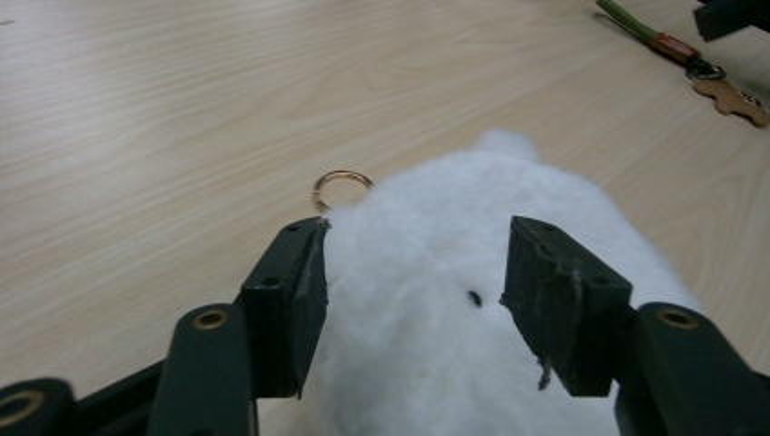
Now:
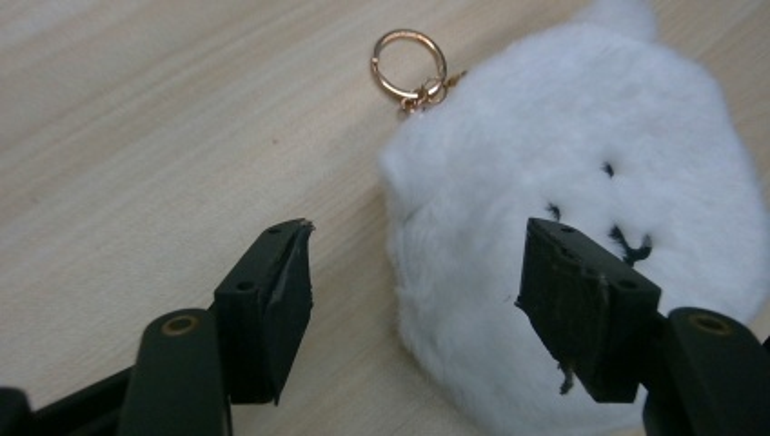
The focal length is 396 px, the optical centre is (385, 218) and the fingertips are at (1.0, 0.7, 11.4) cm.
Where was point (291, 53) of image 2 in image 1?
[247, 185]
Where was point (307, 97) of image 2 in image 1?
[253, 216]
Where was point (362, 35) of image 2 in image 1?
[309, 174]
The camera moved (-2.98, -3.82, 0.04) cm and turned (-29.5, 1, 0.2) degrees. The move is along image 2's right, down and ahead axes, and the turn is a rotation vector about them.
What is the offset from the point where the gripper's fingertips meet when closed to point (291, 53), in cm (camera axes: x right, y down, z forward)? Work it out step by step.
Same point in image 1: (247, 185)
Lens distortion: small
With the camera's turn undone = (247, 185) rotated by (29.5, -1, -0.2) degrees = (209, -52)
Parallax in y = -52 - 53 = -105 px
Pixels from centre = -52 - 218 = -270 px
Depth = (focal length * move down - pixels from centre * move ahead) / parallax = (396 * (-3.82) - (-270) * 0.04) / (-105) = (-1512.72 - (-10.8)) / (-105) = -1501.92 / (-105) = 14.3 cm
Right of the camera = (x - centre x) * depth / focal length = (291 - 385) * 14.3 / 396 = -3.4 cm
Down from the camera = (y - centre y) * depth / focal length = (53 - 218) * 14.3 / 396 = -6.0 cm
From the fingertips = (right, down, depth) - fingertips = (-3.4, -6.0, 14.3) - (1.0, 0.7, 11.4) = (-4.4, -6.7, 2.9) cm
Between the fingers? no
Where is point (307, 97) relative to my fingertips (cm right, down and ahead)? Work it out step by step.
Same point in image 1: (253, 216)
Lens distortion: small
With the camera's turn undone = (253, 216) rotated by (29.5, -1, -0.2) degrees = (224, -9)
Parallax in y = -9 - 97 = -106 px
Pixels from centre = -9 - 218 = -227 px
Depth = (focal length * move down - pixels from centre * move ahead) / parallax = (396 * (-3.82) - (-227) * 0.04) / (-106) = (-1512.72 - (-9.08)) / (-106) = -1503.64 / (-106) = 14.2 cm
Right of the camera = (x - centre x) * depth / focal length = (307 - 385) * 14.2 / 396 = -2.8 cm
Down from the camera = (y - centre y) * depth / focal length = (97 - 218) * 14.2 / 396 = -4.3 cm
From the fingertips = (right, down, depth) - fingertips = (-2.8, -4.3, 14.2) - (1.0, 0.7, 11.4) = (-3.8, -5.0, 2.8) cm
Between the fingers? no
